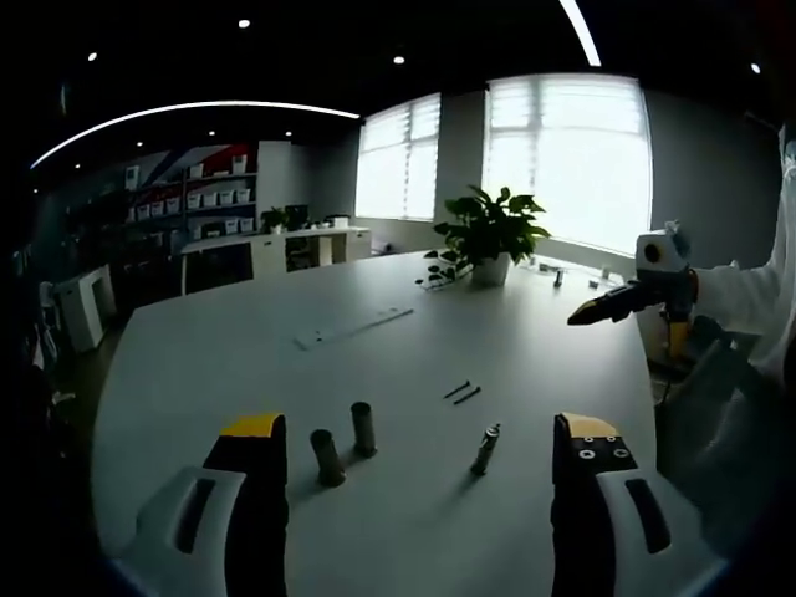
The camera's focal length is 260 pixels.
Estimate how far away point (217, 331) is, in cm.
46.5
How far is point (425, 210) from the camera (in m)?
3.317
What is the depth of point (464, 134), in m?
2.509
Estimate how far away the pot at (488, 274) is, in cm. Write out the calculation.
Actual size ≈ 12.5 cm
Edges: (474, 269), (508, 269)
Apparent size = 508 - 474 = 34 px
Depth = focal length * actual size / apparent size = 260 * 12.5 / 34 = 95.6 cm
